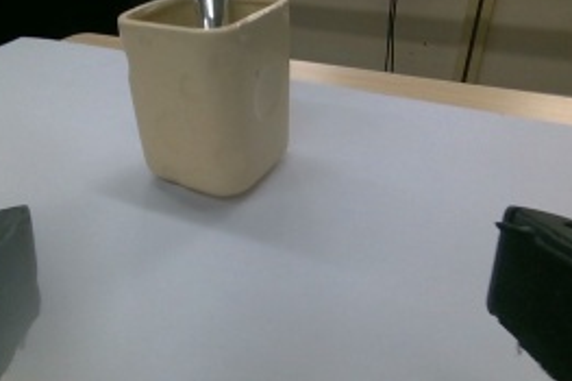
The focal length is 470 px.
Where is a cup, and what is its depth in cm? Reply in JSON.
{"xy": [212, 88], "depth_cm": 25.1}
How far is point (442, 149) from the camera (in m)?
0.327
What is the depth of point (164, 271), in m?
0.254
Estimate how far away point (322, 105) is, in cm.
39.9
